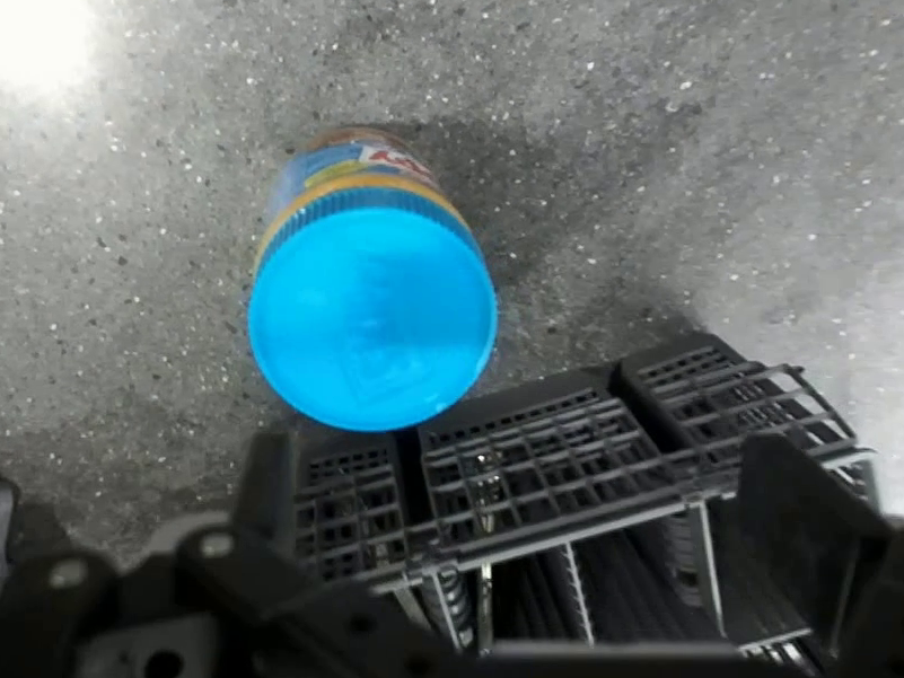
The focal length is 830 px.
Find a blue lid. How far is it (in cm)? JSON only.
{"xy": [372, 299], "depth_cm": 22.4}
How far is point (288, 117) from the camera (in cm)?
33.4
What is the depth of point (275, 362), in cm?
23.1
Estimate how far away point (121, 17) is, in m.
0.316
